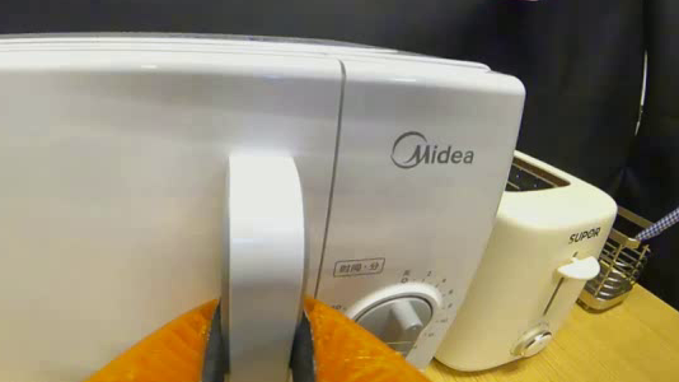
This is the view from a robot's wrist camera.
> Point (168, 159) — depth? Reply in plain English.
In this image, the depth of point (168, 159) is roughly 10.9 cm.
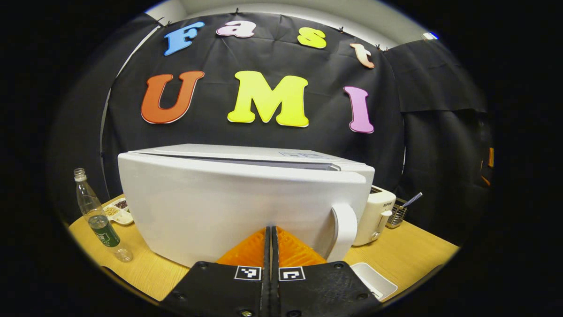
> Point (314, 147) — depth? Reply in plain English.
In this image, the depth of point (314, 147) is roughly 65.1 cm.
